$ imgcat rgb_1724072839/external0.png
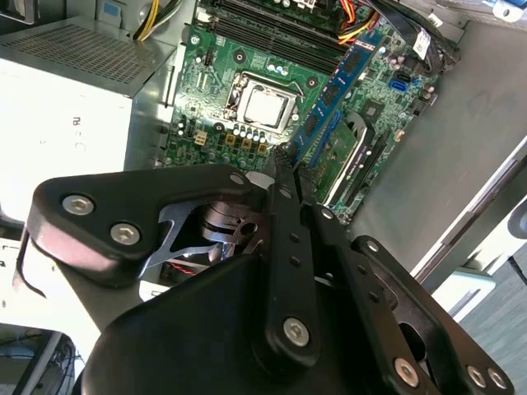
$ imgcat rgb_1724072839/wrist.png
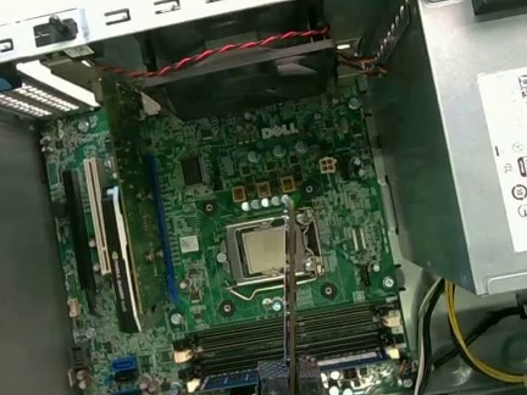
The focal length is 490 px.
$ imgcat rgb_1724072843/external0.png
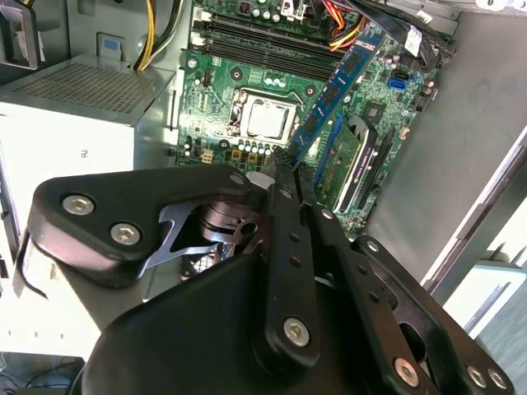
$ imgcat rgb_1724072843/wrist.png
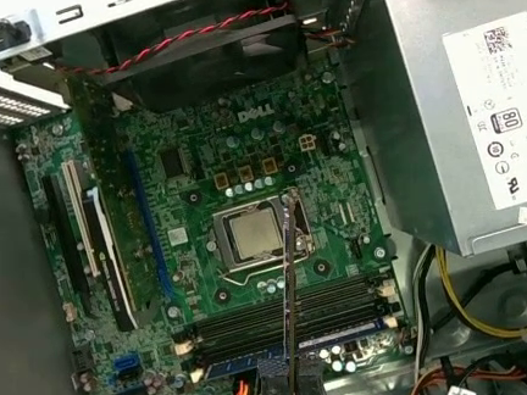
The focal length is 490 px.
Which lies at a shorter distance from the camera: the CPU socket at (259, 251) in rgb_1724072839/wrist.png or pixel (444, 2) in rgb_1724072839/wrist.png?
Pixel (444, 2) in rgb_1724072839/wrist.png
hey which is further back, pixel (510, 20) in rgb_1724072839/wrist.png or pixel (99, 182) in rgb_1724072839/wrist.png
Pixel (99, 182) in rgb_1724072839/wrist.png
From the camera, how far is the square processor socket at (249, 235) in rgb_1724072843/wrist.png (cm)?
~34.9 cm
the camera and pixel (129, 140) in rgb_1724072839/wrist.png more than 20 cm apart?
Yes
